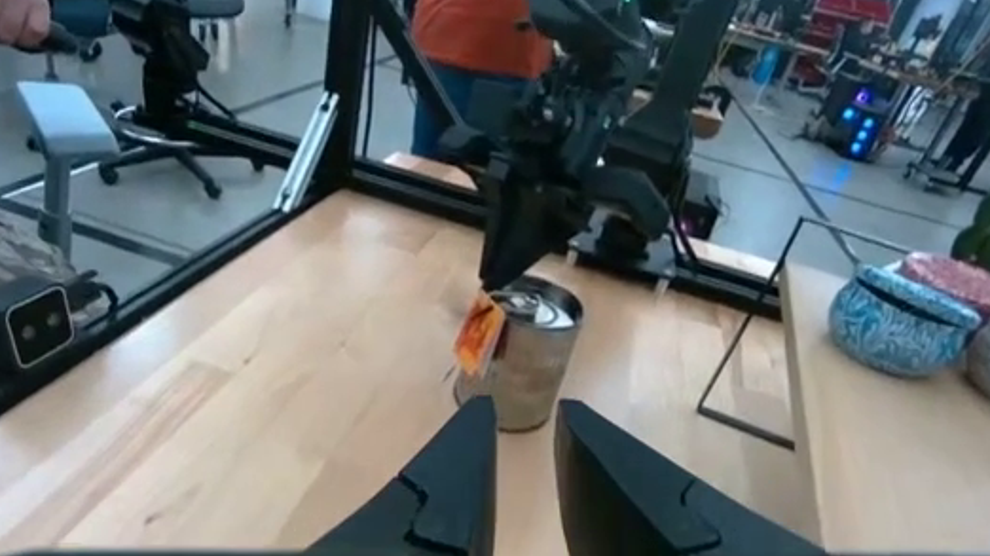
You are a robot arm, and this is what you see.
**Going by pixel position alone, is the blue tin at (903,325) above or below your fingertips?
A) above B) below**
A

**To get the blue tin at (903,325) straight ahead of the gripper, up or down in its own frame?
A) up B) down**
B

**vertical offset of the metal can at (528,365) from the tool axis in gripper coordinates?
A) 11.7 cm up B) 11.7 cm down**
B

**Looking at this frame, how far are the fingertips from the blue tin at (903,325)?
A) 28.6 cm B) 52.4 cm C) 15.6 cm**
A

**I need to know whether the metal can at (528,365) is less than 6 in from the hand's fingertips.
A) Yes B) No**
B

